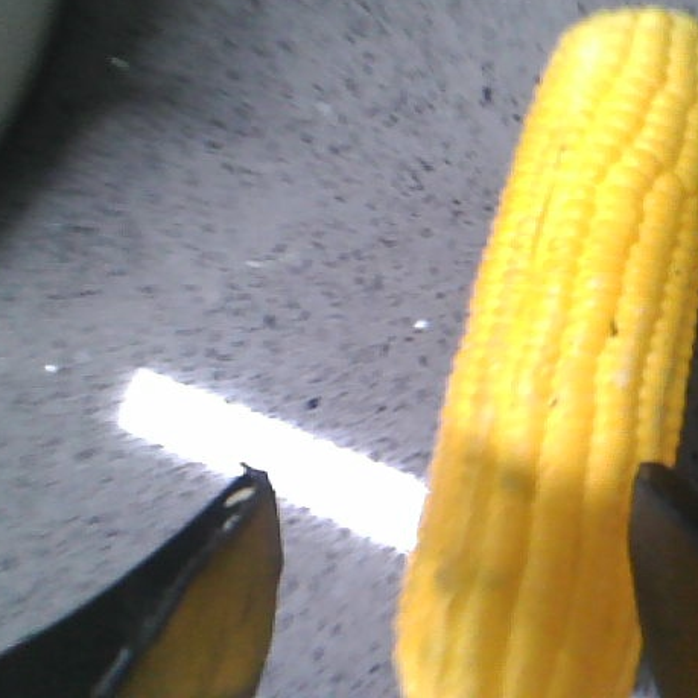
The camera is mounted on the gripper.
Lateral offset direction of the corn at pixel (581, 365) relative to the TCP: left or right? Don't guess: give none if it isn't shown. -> Right
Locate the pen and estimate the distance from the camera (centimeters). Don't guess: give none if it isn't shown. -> none
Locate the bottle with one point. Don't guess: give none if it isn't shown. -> none
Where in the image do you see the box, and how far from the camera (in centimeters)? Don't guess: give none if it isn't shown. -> none
